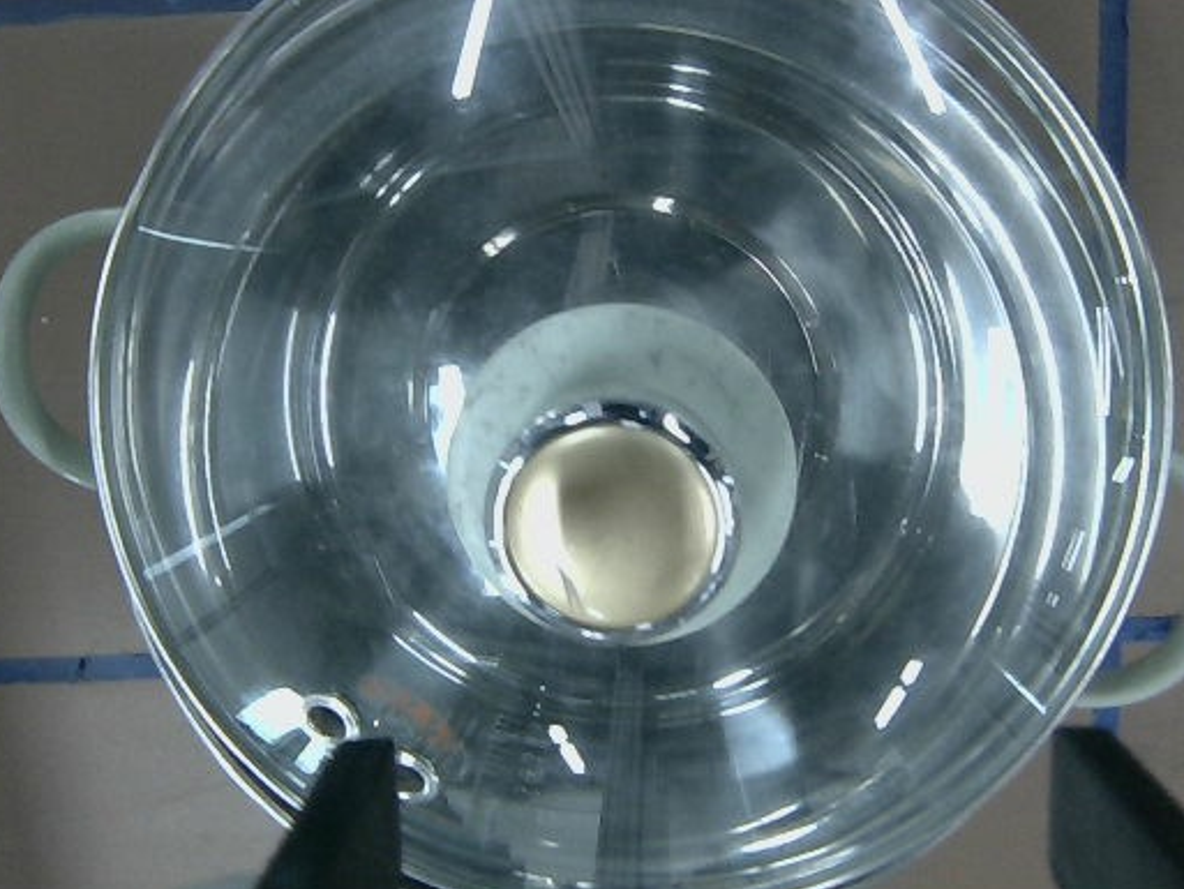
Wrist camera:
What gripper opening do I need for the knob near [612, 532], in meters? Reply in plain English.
The span of the knob near [612, 532] from edge to edge is 0.068 m.
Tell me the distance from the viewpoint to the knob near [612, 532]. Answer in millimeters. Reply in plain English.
Measured from the camera, the knob near [612, 532] is 183 mm away.
